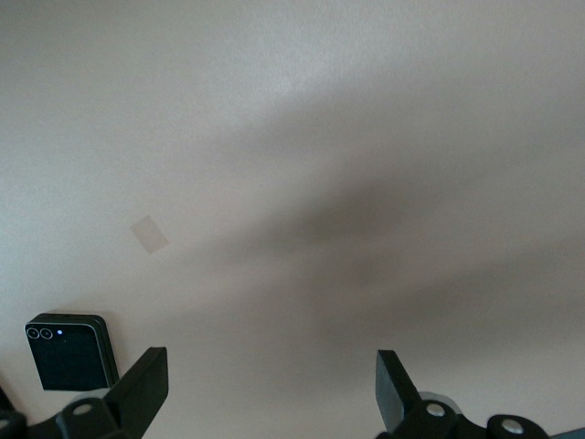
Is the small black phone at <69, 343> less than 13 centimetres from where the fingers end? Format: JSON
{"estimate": false}
